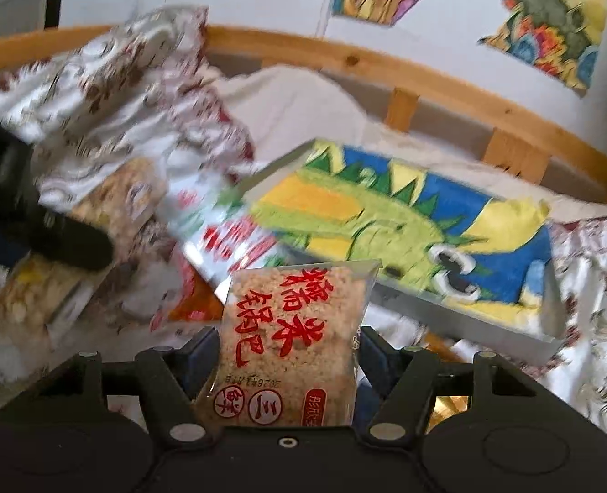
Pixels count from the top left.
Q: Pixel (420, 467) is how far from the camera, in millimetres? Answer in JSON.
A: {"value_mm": 46}
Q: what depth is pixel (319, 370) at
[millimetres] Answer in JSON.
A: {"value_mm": 125}
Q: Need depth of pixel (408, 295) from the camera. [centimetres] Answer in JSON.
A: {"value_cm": 26.5}
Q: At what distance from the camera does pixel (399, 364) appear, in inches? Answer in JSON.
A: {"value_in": 3.8}
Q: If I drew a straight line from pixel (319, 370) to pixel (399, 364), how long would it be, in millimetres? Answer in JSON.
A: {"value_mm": 38}
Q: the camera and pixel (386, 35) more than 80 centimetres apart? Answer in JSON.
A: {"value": false}
